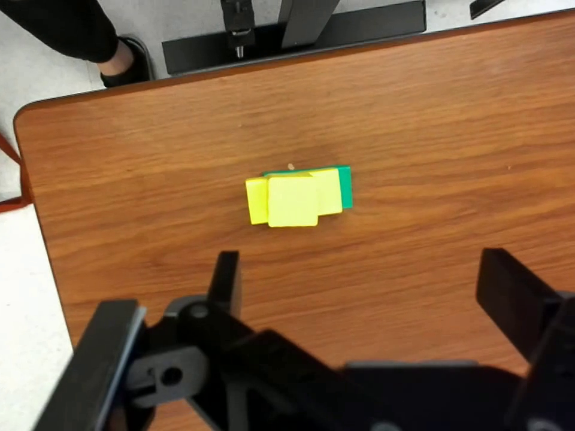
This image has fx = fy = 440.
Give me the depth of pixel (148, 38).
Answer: Maybe 1010 millimetres.
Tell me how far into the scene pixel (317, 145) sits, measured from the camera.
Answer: Around 334 millimetres.
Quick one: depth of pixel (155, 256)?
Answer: The depth is 341 millimetres.
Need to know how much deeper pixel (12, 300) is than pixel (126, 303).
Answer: Around 991 millimetres deeper.
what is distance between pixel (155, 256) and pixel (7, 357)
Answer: Roughly 1053 millimetres.
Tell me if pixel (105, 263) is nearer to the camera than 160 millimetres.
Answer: no
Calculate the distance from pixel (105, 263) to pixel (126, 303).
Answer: Roughly 247 millimetres.
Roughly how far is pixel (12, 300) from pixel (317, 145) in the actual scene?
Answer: 1083 millimetres or so.
